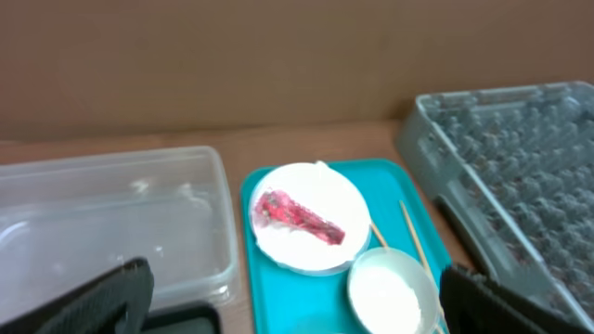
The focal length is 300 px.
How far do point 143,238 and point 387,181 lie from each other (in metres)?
0.416

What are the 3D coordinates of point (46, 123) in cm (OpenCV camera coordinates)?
(-40.9, -7.2, 48.6)

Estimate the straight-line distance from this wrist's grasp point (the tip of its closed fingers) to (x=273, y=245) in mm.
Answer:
355

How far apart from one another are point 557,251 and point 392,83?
0.404 meters

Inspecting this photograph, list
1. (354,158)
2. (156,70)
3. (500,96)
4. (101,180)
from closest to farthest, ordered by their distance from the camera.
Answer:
1. (101,180)
2. (156,70)
3. (354,158)
4. (500,96)

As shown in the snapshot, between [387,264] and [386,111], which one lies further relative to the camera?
[386,111]

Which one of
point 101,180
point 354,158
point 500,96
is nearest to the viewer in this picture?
point 101,180

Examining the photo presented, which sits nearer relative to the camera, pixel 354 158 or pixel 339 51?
pixel 339 51

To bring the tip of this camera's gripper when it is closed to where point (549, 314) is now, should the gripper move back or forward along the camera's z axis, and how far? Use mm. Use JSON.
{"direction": "back", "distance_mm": 33}

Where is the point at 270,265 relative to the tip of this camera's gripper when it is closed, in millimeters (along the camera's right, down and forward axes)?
(-39, 107, 338)

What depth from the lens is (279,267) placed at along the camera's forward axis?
434 millimetres

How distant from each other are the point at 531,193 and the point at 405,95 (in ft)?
1.010

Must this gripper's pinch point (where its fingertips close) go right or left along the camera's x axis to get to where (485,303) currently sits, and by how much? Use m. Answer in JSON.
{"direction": "right", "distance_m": 0.047}

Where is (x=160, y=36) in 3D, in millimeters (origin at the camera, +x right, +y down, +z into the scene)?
(-192, -182, 416)

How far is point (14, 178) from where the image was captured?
0.356 m

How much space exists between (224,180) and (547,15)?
63.6 centimetres

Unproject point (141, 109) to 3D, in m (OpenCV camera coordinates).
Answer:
(-0.262, -0.098, 0.502)

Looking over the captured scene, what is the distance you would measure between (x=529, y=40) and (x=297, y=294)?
0.639m

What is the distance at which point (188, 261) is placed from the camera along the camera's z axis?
1.363ft

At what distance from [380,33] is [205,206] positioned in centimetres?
39.5

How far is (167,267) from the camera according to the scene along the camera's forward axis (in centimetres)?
40.4

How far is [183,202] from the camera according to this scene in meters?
0.468

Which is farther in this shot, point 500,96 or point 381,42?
point 500,96

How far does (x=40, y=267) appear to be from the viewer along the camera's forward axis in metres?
0.387

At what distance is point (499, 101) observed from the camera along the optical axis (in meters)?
0.653

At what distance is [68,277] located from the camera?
1.258 feet

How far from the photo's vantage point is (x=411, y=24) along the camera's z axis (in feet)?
1.599
